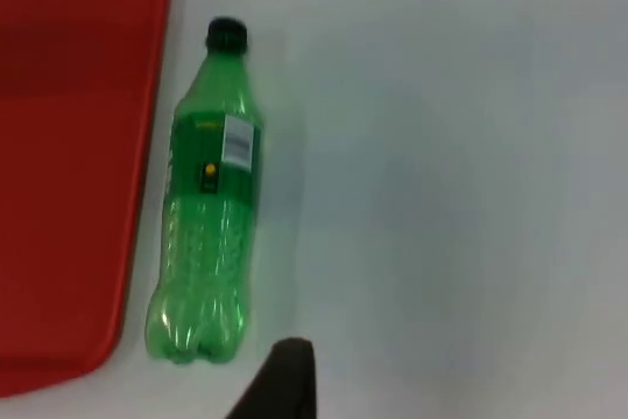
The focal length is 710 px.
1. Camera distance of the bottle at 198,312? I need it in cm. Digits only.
43.4
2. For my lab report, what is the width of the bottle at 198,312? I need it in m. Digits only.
0.058
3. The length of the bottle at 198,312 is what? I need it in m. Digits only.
0.242
